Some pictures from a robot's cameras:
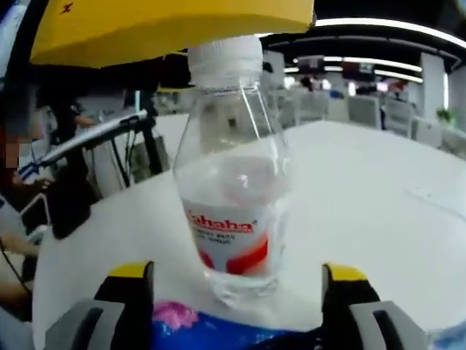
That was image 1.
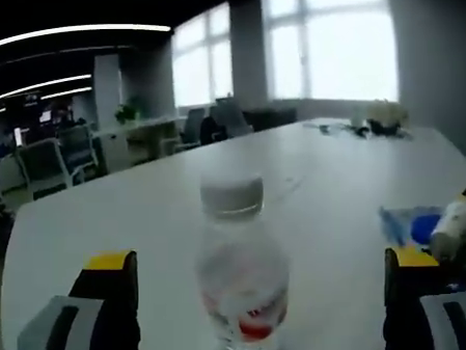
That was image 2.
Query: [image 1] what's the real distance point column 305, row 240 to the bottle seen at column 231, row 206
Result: roughly 14.7 cm
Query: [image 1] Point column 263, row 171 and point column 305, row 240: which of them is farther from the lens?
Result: point column 305, row 240
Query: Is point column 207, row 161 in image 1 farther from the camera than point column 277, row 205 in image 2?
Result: no
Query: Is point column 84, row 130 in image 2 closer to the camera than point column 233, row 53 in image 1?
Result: no
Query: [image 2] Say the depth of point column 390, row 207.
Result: roughly 35.9 cm
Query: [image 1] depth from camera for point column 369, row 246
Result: roughly 15.4 cm
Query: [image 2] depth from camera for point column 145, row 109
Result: roughly 532.0 cm
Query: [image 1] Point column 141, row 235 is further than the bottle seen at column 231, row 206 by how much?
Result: roughly 14.1 cm
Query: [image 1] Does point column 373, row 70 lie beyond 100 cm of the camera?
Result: yes
